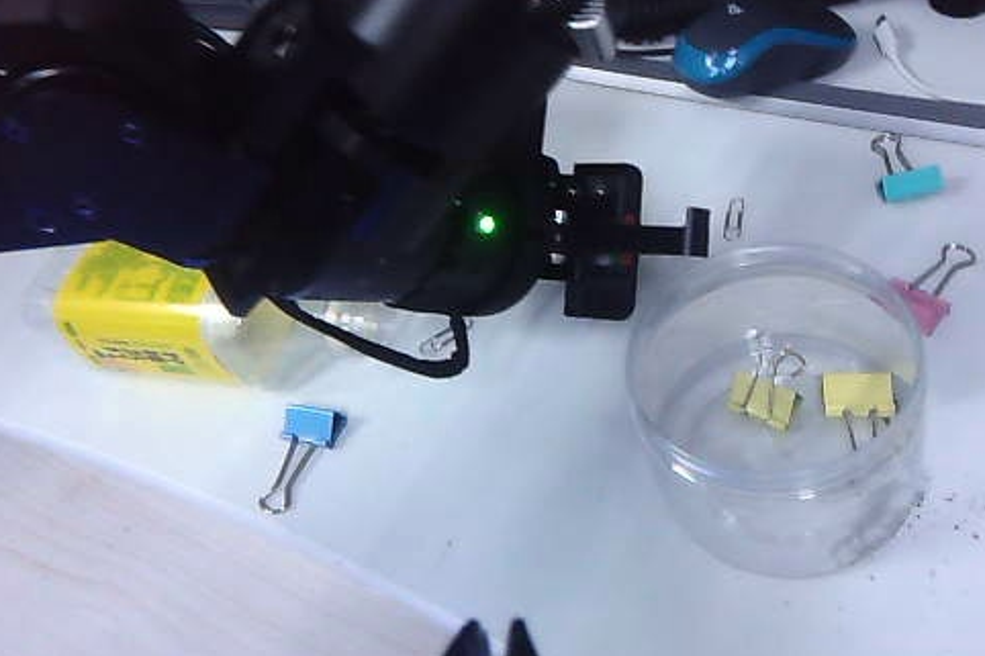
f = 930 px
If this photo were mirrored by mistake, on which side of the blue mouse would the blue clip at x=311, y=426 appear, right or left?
right
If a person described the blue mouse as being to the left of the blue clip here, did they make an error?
yes
